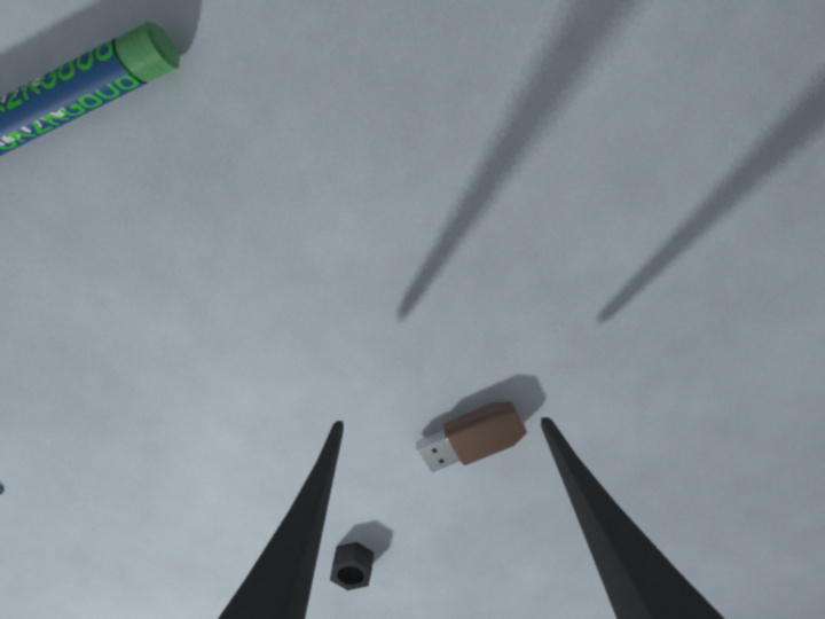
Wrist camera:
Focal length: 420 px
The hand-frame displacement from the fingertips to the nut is 0.03 meters left, 0.07 meters down and 0.01 meters forward.
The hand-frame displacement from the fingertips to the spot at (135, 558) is 0.13 meters left, 0.09 meters down and 0.02 meters forward.
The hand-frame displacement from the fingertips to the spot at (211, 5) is 0.06 meters left, 0.11 meters up and 0.02 meters forward.
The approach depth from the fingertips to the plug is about 0.01 meters.
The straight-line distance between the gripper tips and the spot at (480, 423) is 0.02 meters.
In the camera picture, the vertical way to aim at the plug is down.
